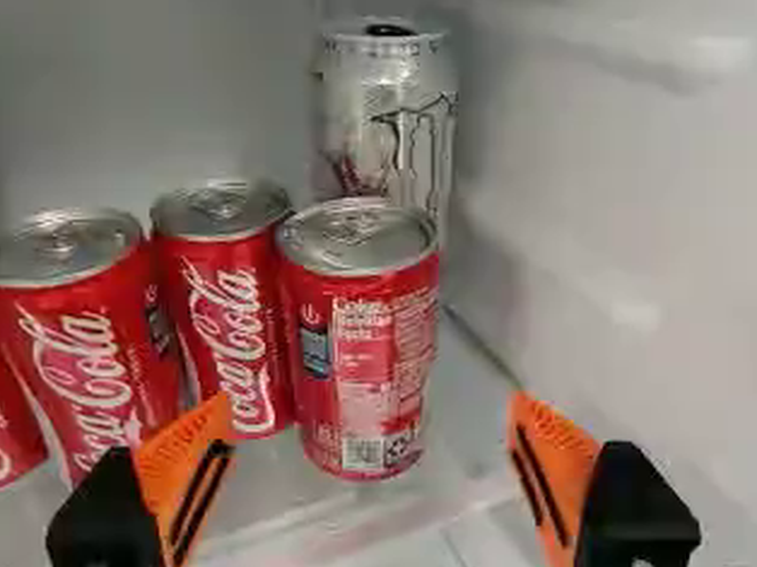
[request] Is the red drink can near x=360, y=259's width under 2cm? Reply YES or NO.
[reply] NO.
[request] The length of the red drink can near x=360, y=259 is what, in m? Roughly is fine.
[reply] Around 0.11m, longest side.
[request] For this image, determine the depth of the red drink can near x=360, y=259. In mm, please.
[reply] Its depth is about 189mm.
